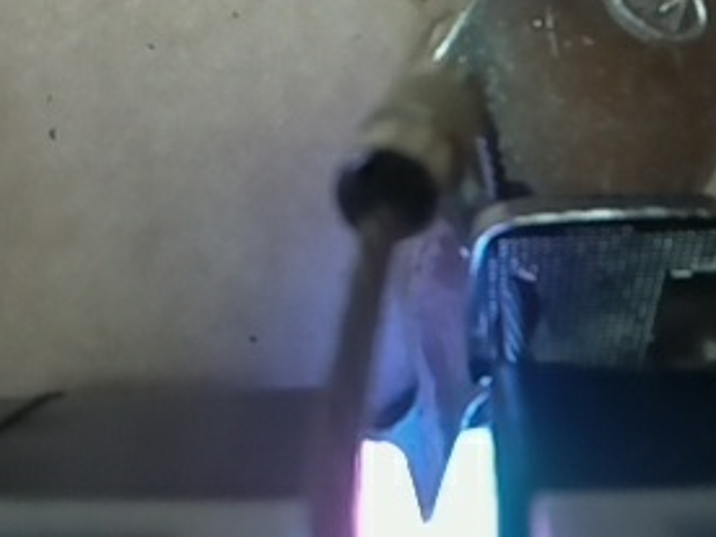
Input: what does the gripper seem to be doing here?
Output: seems to be working close to some metal parts
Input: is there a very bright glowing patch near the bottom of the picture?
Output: yes, there's a bright white patch near the bottom.
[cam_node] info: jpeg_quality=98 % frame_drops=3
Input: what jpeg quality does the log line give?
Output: 98 %
Input: How far away does the spot at (626, 60) sit from the point where this was shot?
Output: Roughly 6.6 cm.
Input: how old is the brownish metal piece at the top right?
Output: can't tell its age from the photo
